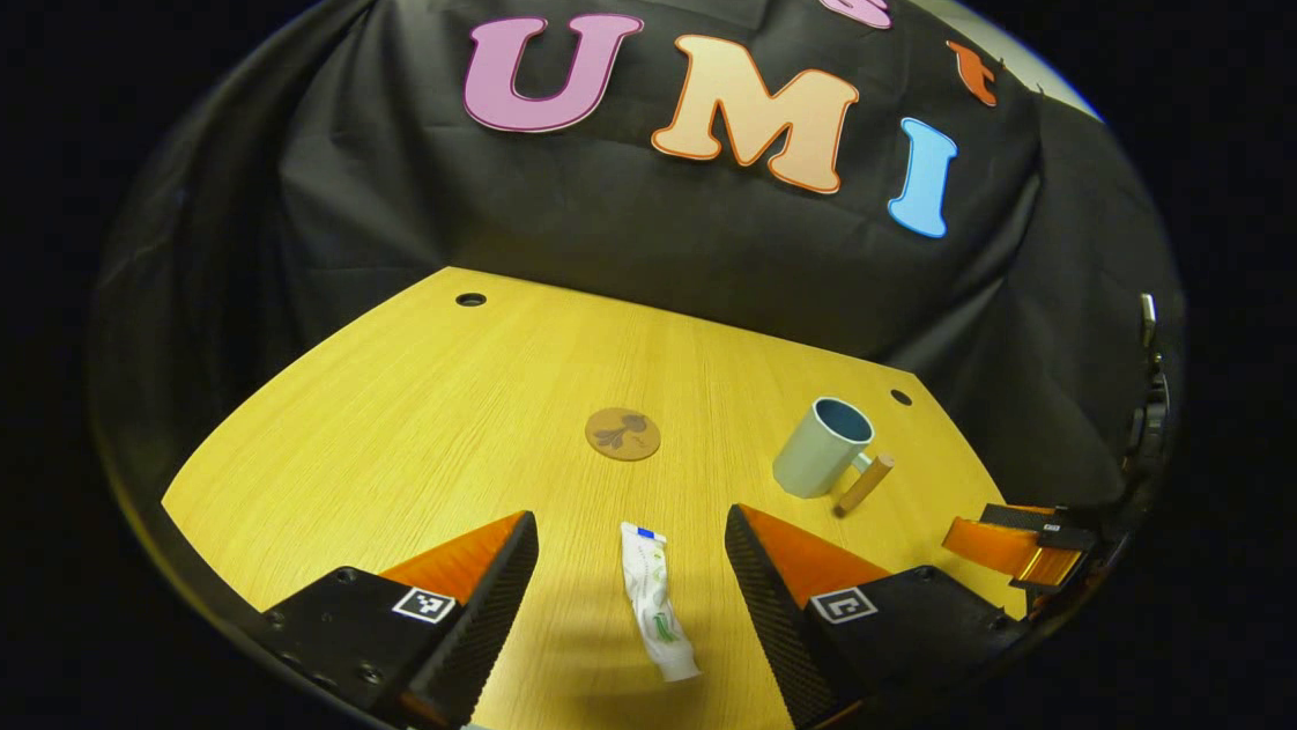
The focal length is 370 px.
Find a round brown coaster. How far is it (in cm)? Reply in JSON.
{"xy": [623, 435], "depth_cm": 39.2}
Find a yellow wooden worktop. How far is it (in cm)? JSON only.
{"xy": [382, 435], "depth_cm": 31.0}
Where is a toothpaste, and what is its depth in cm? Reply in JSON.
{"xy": [656, 601], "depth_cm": 21.6}
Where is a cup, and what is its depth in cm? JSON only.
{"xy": [824, 447], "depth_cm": 29.9}
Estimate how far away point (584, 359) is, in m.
0.517
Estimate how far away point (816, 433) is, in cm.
30.6
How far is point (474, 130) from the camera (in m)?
0.501
